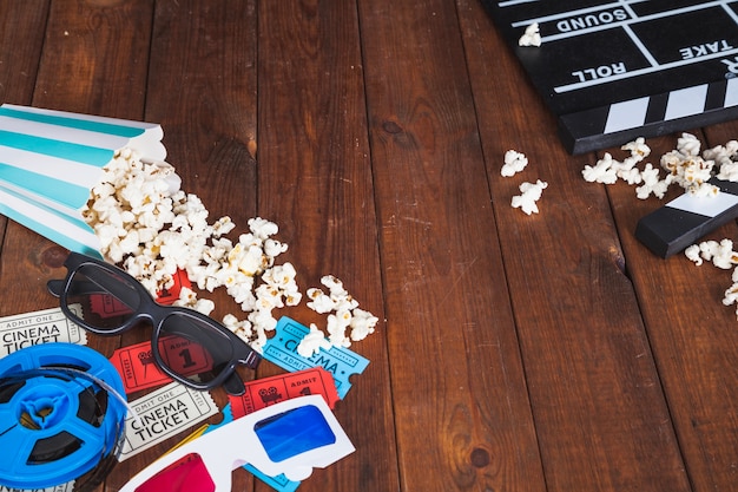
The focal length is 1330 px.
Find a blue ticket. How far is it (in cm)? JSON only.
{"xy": [322, 359], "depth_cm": 85.9}
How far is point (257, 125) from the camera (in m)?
0.988
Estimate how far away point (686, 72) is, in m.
1.009
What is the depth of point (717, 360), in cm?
86.3
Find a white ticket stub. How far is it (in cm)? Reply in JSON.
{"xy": [164, 417], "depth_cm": 83.2}
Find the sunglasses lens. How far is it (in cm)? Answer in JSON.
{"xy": [294, 432], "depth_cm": 82.5}
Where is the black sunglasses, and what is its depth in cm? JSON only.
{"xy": [170, 323], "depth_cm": 85.6}
